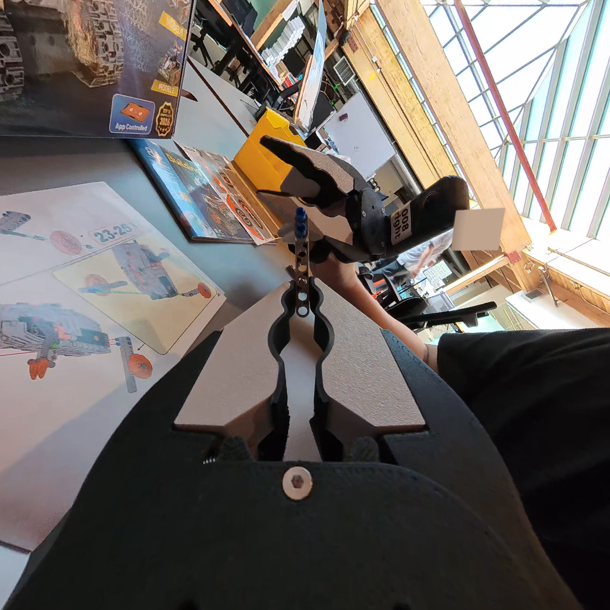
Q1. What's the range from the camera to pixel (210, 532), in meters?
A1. 0.044 meters.

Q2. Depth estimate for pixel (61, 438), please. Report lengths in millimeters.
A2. 101 millimeters.

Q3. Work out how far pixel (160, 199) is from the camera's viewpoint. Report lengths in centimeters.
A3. 24.3 centimeters.

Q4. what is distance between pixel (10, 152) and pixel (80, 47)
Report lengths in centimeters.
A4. 7.4 centimeters.

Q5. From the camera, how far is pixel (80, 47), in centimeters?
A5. 14.7 centimeters.

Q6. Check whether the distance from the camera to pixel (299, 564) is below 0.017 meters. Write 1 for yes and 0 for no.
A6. 0

